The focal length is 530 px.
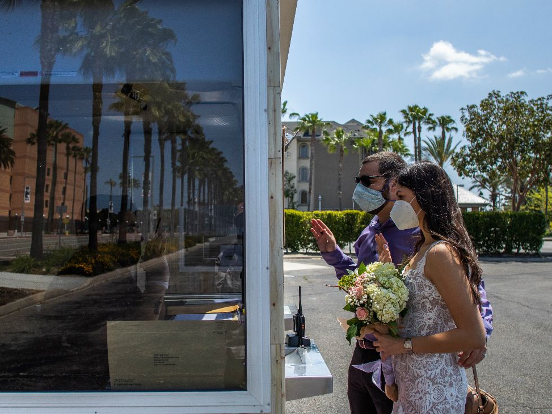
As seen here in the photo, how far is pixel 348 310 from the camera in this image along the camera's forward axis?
2169 millimetres

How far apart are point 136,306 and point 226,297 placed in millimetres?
525

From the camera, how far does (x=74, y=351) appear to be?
230cm

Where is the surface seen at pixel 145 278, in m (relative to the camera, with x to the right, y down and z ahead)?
(-0.84, 0.46, 3.35)

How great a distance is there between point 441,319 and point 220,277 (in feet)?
4.53

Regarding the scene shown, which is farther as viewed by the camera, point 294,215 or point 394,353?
point 294,215

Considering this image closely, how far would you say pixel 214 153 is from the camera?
2752 mm

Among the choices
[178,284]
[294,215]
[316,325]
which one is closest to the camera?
[178,284]

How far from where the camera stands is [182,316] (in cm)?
245

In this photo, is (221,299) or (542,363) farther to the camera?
(542,363)

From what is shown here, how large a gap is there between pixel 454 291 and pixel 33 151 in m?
2.31

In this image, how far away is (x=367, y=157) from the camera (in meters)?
3.09

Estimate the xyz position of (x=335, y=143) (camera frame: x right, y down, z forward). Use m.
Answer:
(5.14, -5.55, 46.30)

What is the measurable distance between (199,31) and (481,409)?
189cm

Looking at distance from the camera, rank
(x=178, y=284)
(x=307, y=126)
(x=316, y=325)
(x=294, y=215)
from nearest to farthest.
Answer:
(x=178, y=284)
(x=316, y=325)
(x=294, y=215)
(x=307, y=126)

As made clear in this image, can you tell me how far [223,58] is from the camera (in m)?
2.15

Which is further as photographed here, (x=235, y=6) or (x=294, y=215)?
(x=294, y=215)

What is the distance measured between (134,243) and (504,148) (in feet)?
78.1

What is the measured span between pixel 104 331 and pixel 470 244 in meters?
1.63

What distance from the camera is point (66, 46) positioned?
6.99ft

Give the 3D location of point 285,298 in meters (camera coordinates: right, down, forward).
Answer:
(0.17, 1.69, 9.82)

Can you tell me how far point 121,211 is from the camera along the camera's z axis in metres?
3.47

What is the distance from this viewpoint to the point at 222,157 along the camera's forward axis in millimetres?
2640
